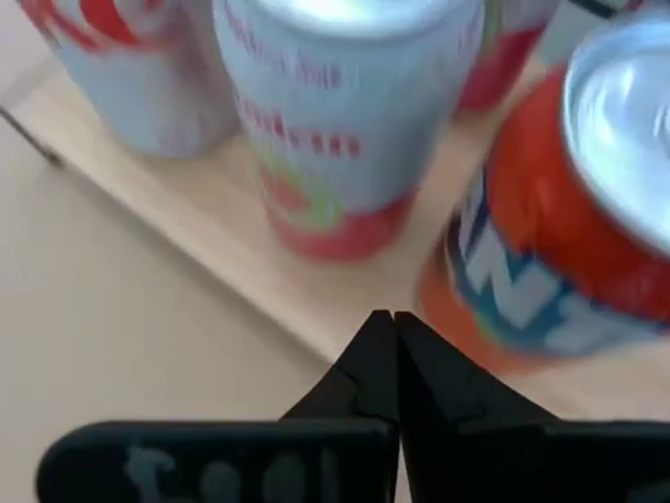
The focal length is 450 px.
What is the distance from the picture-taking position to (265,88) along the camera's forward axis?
0.335ft

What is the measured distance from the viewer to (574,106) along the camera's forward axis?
0.272 ft

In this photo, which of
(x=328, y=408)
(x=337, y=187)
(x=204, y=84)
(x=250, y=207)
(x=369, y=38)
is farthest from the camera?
(x=250, y=207)

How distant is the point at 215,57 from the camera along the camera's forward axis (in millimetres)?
181

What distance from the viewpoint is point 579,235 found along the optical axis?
84 mm

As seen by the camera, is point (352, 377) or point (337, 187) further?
point (337, 187)

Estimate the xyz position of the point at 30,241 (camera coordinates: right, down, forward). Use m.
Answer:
(-0.149, -0.005, 0.225)

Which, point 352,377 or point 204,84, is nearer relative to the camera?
point 352,377

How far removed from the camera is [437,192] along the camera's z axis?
21.3 centimetres

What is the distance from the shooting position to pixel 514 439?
0.044 metres

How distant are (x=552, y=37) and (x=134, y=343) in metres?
0.277

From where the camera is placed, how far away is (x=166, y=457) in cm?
3.4

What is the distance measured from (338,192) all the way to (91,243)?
5.99 inches

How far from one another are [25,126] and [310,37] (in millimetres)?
202

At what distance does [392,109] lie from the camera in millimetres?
101

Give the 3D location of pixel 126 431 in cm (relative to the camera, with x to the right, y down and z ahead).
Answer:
(-1.6, 1.4, 3.5)

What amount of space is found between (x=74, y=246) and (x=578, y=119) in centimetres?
22.4
